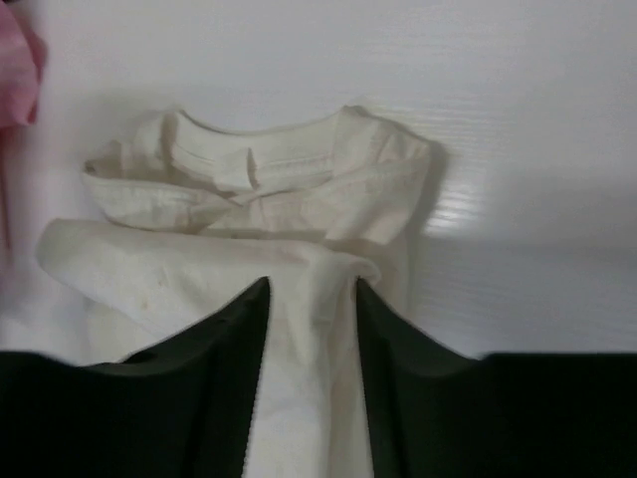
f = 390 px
Nearer to camera: the shirt at (250, 198), or pixel (65, 96)? Answer in a sentence. -> The shirt at (250, 198) is nearer the lens.
Nearer to camera: pixel (273, 38), or pixel (562, 152)? Answer in a sentence. -> Pixel (562, 152) is nearer the lens.
Nearer to camera: pixel (330, 422), or pixel (167, 109)? Answer in a sentence. -> Pixel (330, 422) is nearer the lens.
